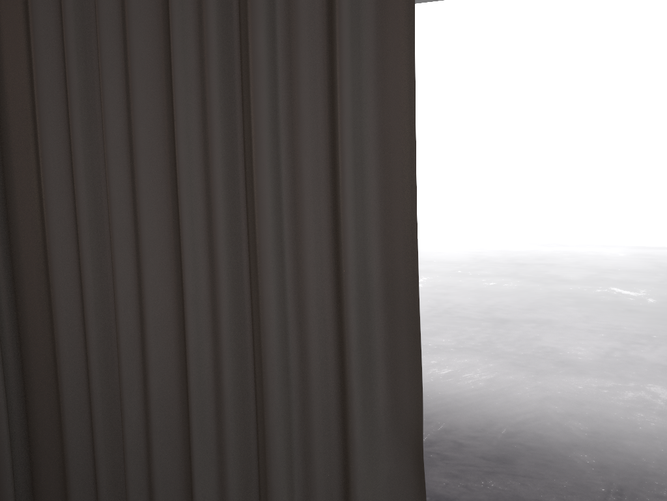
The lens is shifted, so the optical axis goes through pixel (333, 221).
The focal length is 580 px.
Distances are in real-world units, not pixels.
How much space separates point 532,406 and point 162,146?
2140 millimetres

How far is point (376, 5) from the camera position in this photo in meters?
0.62

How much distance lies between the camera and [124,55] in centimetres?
75

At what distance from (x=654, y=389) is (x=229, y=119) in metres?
2.56

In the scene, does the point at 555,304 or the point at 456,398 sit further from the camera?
the point at 555,304

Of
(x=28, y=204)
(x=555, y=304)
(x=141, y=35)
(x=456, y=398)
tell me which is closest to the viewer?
(x=141, y=35)

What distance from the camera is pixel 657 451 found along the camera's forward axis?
2.02 metres

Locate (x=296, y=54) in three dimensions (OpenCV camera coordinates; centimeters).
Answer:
(-4, -19, 66)

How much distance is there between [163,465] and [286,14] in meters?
0.61

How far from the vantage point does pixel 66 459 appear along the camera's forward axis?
859 millimetres

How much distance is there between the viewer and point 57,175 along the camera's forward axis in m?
0.82

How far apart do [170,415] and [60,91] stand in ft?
1.57

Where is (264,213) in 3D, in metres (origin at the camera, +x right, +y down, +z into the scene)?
(-0.08, -0.01, 0.68)

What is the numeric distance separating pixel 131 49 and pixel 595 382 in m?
2.59

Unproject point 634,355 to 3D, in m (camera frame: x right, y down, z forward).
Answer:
(1.56, 0.69, 2.99)

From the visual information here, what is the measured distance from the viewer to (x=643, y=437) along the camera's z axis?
2124 millimetres

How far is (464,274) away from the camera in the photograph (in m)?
5.17

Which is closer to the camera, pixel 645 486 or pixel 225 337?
pixel 225 337

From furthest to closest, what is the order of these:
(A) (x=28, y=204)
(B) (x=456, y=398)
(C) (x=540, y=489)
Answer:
(B) (x=456, y=398) > (C) (x=540, y=489) > (A) (x=28, y=204)

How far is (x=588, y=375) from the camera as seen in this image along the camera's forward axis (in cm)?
274

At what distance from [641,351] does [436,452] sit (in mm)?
1628

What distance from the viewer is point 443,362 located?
295 cm

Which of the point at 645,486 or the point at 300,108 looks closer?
the point at 300,108
